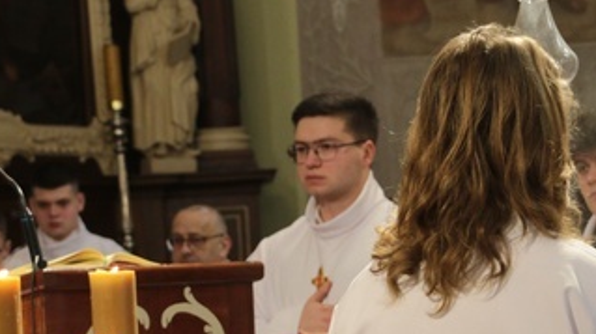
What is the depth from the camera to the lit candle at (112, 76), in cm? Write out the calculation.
Edge pixels: (111, 42), (116, 110)
Real size across the view ≈ 31.1 cm
Apparent size = √((116 - 111)² + (110 - 42)²) = 68 px
Focal length ≈ 1990 px
Depth = focal length × real size / apparent size = 1990 × 31.1 / 68 = 910.1 cm
